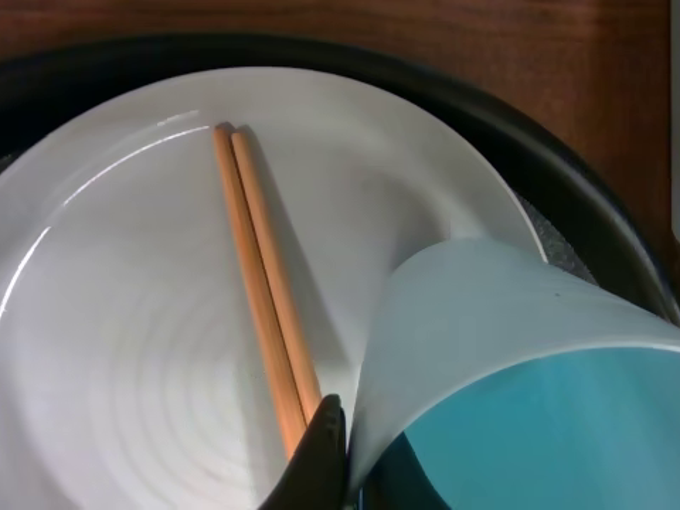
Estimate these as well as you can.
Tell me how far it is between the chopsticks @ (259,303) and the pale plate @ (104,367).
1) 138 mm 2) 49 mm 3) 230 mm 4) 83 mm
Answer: 2
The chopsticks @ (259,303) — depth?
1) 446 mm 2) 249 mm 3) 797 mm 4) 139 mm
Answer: 4
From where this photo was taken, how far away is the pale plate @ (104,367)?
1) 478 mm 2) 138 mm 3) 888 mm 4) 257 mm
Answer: 2
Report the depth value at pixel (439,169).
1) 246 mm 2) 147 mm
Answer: 2
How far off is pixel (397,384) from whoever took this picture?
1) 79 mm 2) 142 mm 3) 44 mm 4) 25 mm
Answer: 1
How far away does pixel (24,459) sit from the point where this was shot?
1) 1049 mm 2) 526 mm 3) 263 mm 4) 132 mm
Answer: 4
